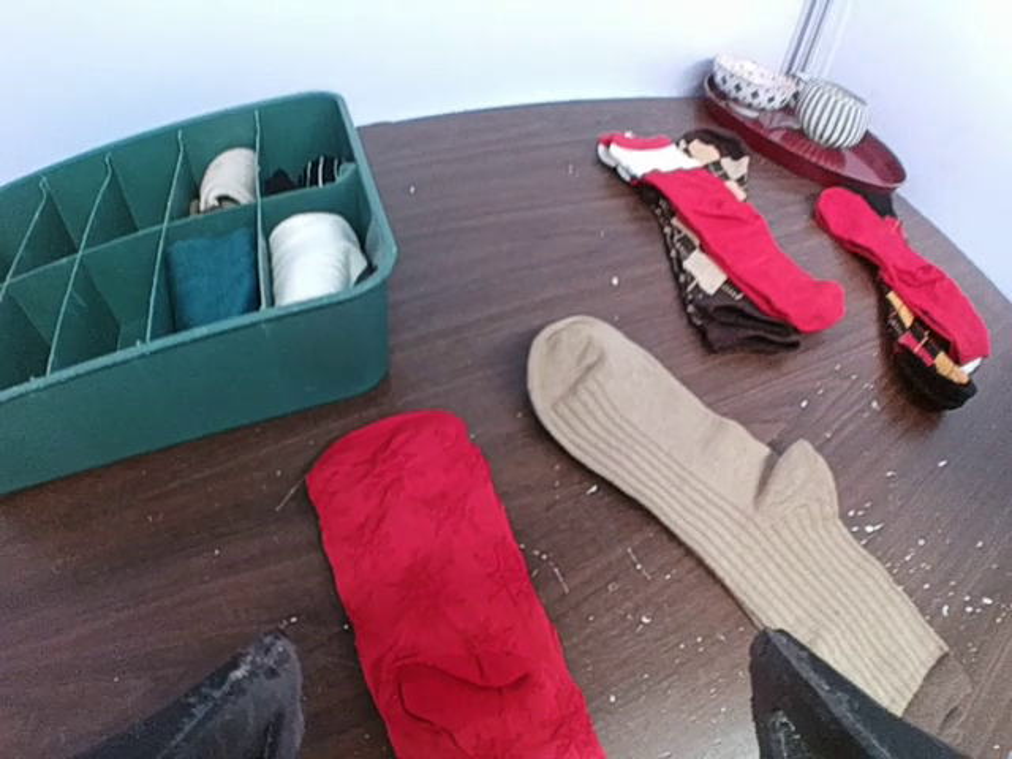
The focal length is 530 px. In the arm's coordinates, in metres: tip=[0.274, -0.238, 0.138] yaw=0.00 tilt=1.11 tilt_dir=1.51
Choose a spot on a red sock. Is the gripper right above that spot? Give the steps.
Red sock: pixel (468, 679)
Where the gripper would land: (494, 710)
Error right in the image ≈ -0.011 m
Error up in the image ≈ 0.012 m
Image right, in the arm's axes = (cos(yaw), sin(yaw)) = (cos(0.00), sin(0.00)) = (1.000, 0.000)
Image up, in the arm's axes = (-sin(yaw), cos(yaw)) = (0.000, 1.000)
Move = error right × image right + error up × image up = -0.011 × (1.000, 0.000) + 0.012 × (0.000, 1.000) = (-0.011, 0.012) m
Target = tip + move = (0.274, -0.238) + (-0.011, 0.012) = (0.263, -0.226) m
Distance to move = √((-0.011)² + 0.012²) = 0.016 m
Lined up (within 0.02 m)? 0.016 < 0.02, so yes
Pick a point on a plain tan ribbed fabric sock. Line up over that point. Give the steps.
Plain tan ribbed fabric sock: pixel (753, 509)
Where the gripper would land: (494, 710)
Error right in the image ≈ 0.132 m
Error up in the image ≈ 0.094 m
Image right, in the arm's axes = (cos(yaw), sin(yaw)) = (cos(0.00), sin(0.00)) = (1.000, 0.000)
Image up, in the arm's axes = (-sin(yaw), cos(yaw)) = (0.000, 1.000)
Move = error right × image right + error up × image up = 0.132 × (1.000, 0.000) + 0.094 × (0.000, 1.000) = (0.132, 0.094) m
Target = tip + move = (0.274, -0.238) + (0.132, 0.094) = (0.406, -0.144) m
Distance to move = √(0.132² + 0.094²) = 0.162 m
Already lined up (within 0.02 m)? 0.162 ≥ 0.02, so no
